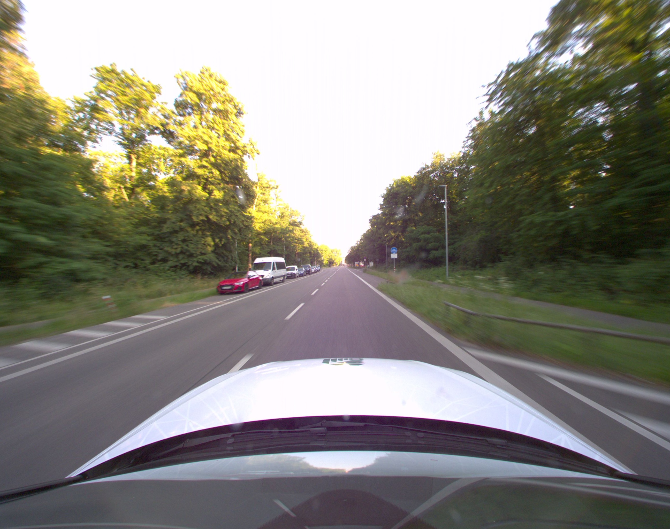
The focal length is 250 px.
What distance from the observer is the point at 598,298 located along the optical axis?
918 cm

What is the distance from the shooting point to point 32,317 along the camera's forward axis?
9.36 m

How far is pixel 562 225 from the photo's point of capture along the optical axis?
447 inches

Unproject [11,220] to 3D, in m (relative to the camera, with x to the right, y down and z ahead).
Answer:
(-14.38, -1.86, 10.99)

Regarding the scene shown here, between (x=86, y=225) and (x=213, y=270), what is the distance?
1078cm

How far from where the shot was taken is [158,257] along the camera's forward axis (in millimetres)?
20317

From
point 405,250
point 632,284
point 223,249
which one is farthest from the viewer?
point 405,250

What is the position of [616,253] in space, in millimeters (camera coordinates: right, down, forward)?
(13454, -447, 12168)

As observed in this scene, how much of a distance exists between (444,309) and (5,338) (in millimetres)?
11404

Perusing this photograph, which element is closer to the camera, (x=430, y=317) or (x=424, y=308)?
(x=430, y=317)

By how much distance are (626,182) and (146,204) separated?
3408 cm

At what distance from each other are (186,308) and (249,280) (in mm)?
6706

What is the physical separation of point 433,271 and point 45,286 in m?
27.5

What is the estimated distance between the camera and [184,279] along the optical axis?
19531mm

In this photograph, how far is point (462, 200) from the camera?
16.5 m

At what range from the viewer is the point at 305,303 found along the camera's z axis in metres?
9.53

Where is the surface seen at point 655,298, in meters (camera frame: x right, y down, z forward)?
(9.57, 1.08, 7.61)

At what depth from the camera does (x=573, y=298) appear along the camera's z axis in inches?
374

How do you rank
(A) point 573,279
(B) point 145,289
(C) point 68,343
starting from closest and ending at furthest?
(C) point 68,343, (A) point 573,279, (B) point 145,289

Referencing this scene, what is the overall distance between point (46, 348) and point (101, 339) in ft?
2.84

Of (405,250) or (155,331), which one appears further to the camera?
(405,250)

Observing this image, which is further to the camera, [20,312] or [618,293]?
[20,312]

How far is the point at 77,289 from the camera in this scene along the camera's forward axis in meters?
12.2
